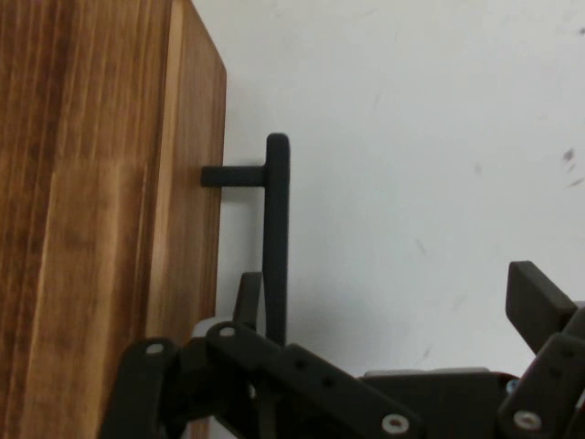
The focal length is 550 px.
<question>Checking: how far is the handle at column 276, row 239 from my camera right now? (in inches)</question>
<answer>12.8in or so.</answer>
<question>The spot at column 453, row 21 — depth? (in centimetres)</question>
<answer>Close to 41.6cm.</answer>
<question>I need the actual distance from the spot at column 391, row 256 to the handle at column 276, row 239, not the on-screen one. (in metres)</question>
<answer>It comes to 0.095m.</answer>
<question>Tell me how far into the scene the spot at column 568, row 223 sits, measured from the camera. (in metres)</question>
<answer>The depth is 0.369m.</answer>
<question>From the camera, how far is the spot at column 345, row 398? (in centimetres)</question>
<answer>That's 10.2cm.</answer>
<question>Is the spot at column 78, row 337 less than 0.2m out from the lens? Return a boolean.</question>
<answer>False</answer>
